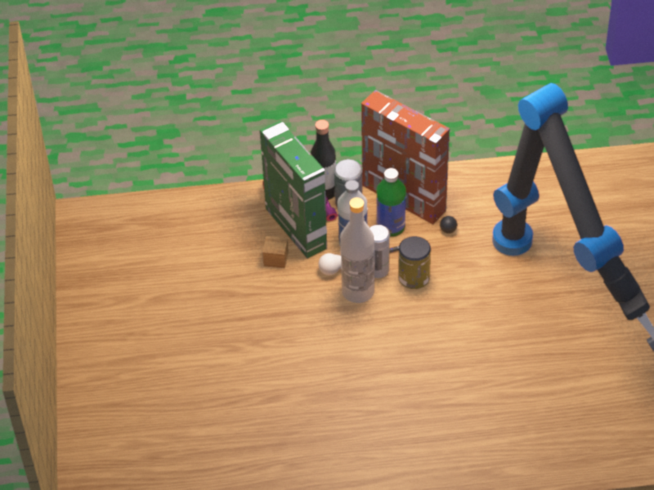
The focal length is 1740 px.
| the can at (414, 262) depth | 393 cm |
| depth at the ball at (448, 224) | 409 cm |
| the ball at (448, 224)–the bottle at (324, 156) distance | 33 cm |
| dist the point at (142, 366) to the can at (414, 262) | 65 cm |
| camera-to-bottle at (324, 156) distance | 408 cm |
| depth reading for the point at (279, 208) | 409 cm |
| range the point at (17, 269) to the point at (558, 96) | 118 cm |
